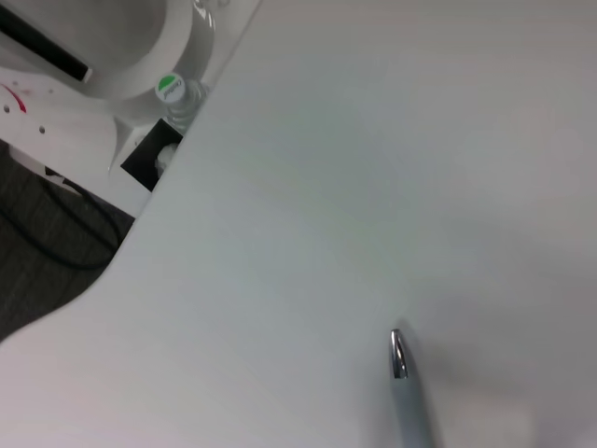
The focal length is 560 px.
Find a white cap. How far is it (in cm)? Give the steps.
Location: (171, 88)
Opposite edges: (160, 99), (181, 78)
Size in pixels = sqrt((181 - 160)**2 + (99 - 78)**2) = 30 px
True size ~ 3.0 cm
Depth = focal length * true size / size in pixels = 560 * 3.0 / 30 = 56.0 cm
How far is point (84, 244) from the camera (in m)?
1.093
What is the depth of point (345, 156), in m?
0.212
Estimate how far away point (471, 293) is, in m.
0.205
